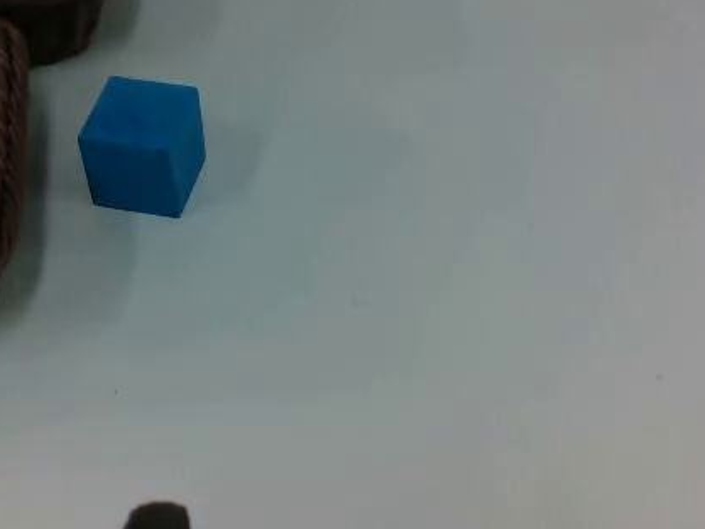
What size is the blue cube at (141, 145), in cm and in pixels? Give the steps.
Physical size: about 6.8 cm
Opposite edges: (134, 211), (149, 80)
Size in pixels = sqrt((149 - 134)^2 + (211 - 80)^2) = 132 px
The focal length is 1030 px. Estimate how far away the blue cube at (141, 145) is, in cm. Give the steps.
Distance = focal length * physical size / size in pixels = 1030 * 6.8 / 132 = 53.1 cm
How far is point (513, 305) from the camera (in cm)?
48.6
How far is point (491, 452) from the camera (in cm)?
43.7
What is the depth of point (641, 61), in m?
0.591
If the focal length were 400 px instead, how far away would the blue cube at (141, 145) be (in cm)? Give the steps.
Distance = focal length * physical size / size in pixels = 400 * 6.8 / 132 = 20.6 cm
